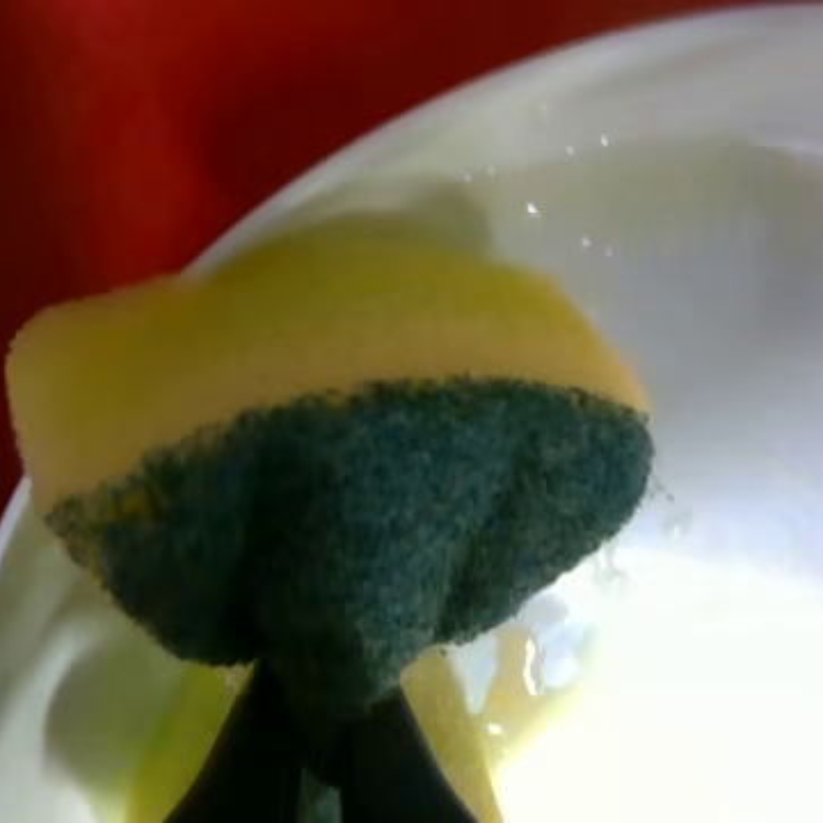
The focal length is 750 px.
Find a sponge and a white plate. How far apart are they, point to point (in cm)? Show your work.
Sponge: at (334, 442), depth ≈ 7.0 cm
White plate: at (771, 172), depth ≈ 9.1 cm
Difference across the image ≈ 6.3 cm
Depth difference = 9.1 - 7.0 = 2.1 cm
Distance = √(difference across the image² + depth difference²) = √(6.3² + 2.1²) = 6.6 cm
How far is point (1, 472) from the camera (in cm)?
9.3
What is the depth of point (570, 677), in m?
0.115
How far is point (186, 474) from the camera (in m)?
0.071
